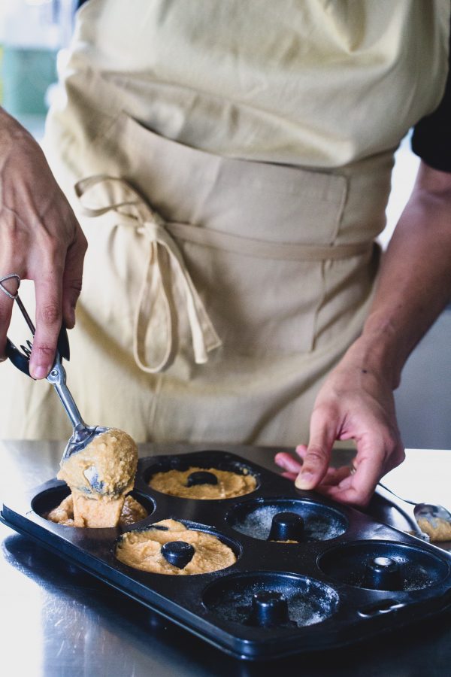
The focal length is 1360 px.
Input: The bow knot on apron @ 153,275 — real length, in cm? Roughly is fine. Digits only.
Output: 17
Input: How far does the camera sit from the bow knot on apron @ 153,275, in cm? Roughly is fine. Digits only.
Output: 113
